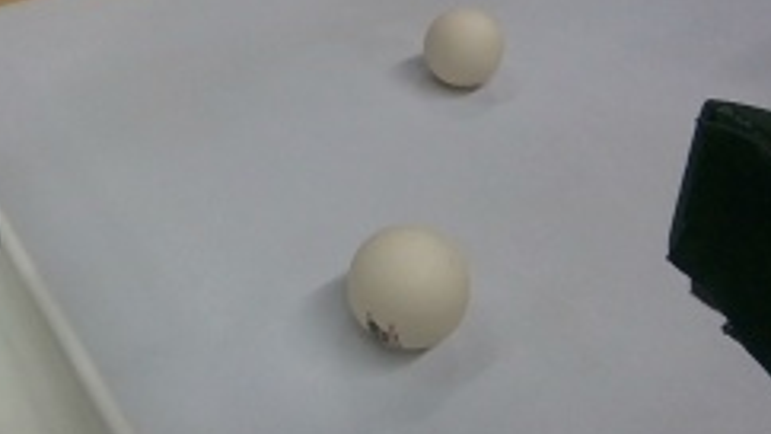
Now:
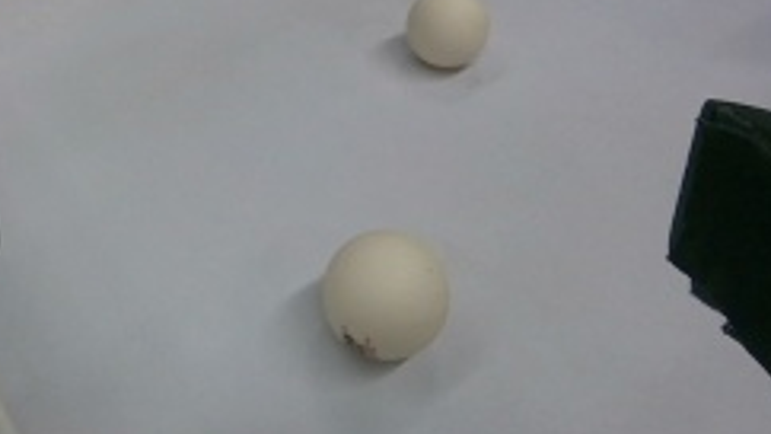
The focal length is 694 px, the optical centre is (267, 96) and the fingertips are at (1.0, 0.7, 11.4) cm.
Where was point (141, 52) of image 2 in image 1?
[166, 65]
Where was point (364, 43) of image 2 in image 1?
[383, 62]
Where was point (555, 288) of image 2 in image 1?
[569, 288]
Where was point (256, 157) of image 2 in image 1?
[279, 164]
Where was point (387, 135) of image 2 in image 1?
[405, 147]
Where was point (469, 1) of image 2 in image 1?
[485, 22]
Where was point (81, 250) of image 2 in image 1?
[107, 243]
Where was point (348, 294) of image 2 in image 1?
[372, 283]
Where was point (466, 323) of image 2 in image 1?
[485, 318]
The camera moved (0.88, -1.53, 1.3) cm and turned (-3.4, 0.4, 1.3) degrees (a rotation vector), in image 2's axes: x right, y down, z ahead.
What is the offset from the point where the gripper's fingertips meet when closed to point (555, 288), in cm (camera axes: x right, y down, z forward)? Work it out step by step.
Match in image 1: (569, 288)
Lens distortion: small
Without the rotation = (569, 288) rotated by (3.4, -0.4, -1.3) degrees = (563, 237)
Parallax in y = 237 − 288 = -51 px
Pixels from centre = 237 − 96 = 141 px
Depth = (focal length × move down − pixels from centre × move ahead) ÷ parallax = (694 × (-1.53) − 141 × 1.3) ÷ (-51) = (-1061.82 − 183.3) ÷ (-51) = -1245.12 ÷ (-51) = 24.4 cm
Right of the camera = (x − centre x) × depth ÷ focal length = (555 − 267) × 24.4 ÷ 694 = 10.1 cm
Down from the camera = (y − centre y) × depth ÷ focal length = (288 − 96) × 24.4 ÷ 694 = 6.8 cm
From the fingertips = (right, down, depth) − fingertips = (10.1, 6.8, 24.4) − (1.0, 0.7, 11.4) = (9.1, 6.1, 13.0) cm
Between the fingers? no
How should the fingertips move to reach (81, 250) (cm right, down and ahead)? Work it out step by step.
Match in image 1: (107, 243)
Lens distortion: small
Without the rotation = (107, 243) rotated by (3.4, -0.4, -1.3) degrees = (107, 204)
Parallax in y = 204 − 250 = -46 px
Pixels from centre = 204 − 96 = 108 px
Depth = (focal length × move down − pixels from centre × move ahead) ÷ parallax = (694 × (-1.53) − 108 × 1.3) ÷ (-46) = (-1061.82 − 140.4) ÷ (-46) = -1202.22 ÷ (-46) = 26.1 cm
Right of the camera = (x − centre x) × depth ÷ focal length = (81 − 267) × 26.1 ÷ 694 = -7.0 cm
Down from the camera = (y − centre y) × depth ÷ focal length = (250 − 96) × 26.1 ÷ 694 = 5.8 cm
From the fingertips = (right, down, depth) − fingertips = (-7.0, 5.8, 26.1) − (1.0, 0.7, 11.4) = (-8.0, 5.1, 14.7) cm
Between the fingers? no
